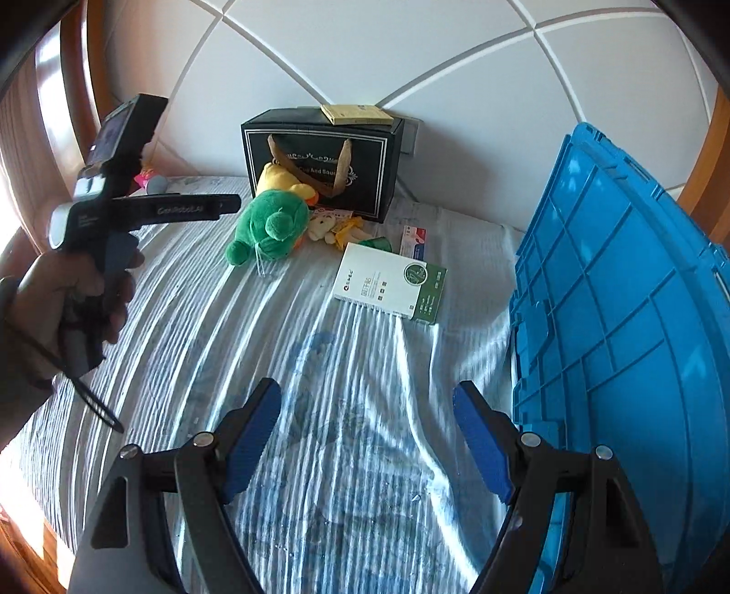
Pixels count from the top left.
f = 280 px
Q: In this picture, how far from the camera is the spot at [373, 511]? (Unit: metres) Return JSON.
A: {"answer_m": 0.245}
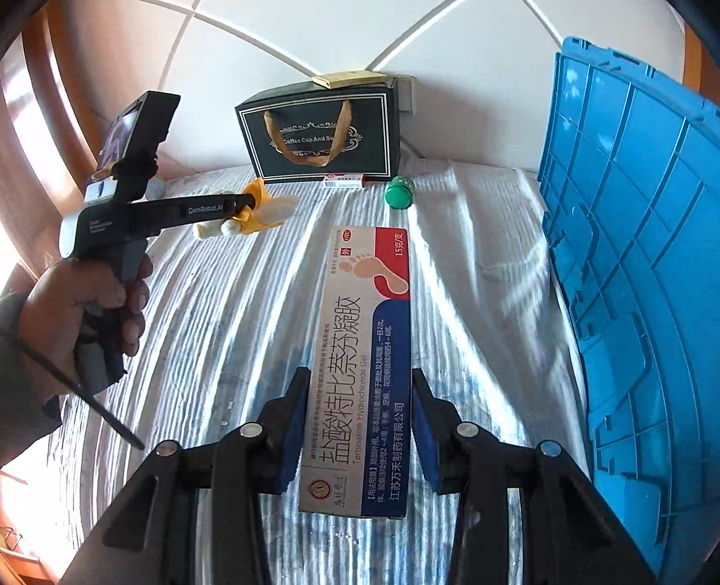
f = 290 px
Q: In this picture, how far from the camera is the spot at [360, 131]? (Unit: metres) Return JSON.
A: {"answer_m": 0.426}
